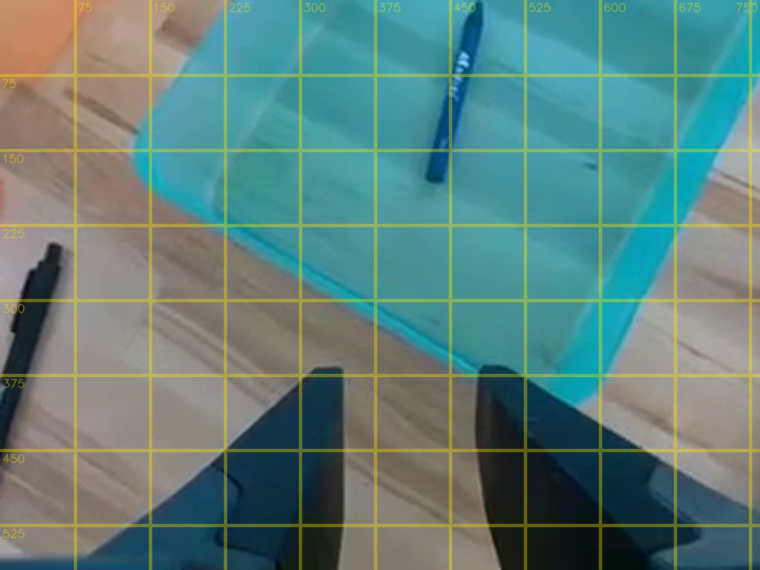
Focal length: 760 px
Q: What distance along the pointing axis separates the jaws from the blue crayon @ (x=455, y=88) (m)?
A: 0.254 metres
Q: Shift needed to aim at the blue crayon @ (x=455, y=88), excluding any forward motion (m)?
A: right: 0.038 metres, up: 0.011 metres
